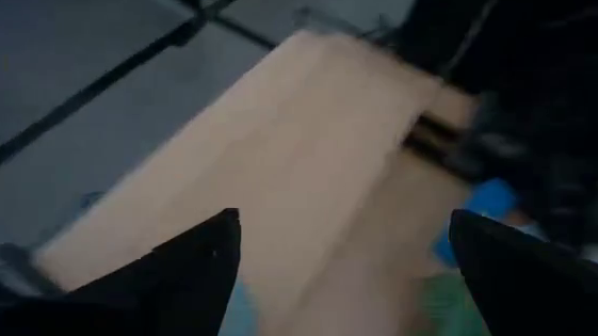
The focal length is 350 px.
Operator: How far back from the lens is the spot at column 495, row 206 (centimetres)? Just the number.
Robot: 46.9
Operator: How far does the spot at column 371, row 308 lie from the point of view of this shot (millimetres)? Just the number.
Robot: 433
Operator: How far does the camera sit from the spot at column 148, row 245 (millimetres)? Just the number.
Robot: 300
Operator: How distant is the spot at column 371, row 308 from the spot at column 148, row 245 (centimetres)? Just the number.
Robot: 28.0
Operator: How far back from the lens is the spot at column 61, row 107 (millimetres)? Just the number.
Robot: 1482
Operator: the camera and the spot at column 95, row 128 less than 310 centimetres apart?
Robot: yes
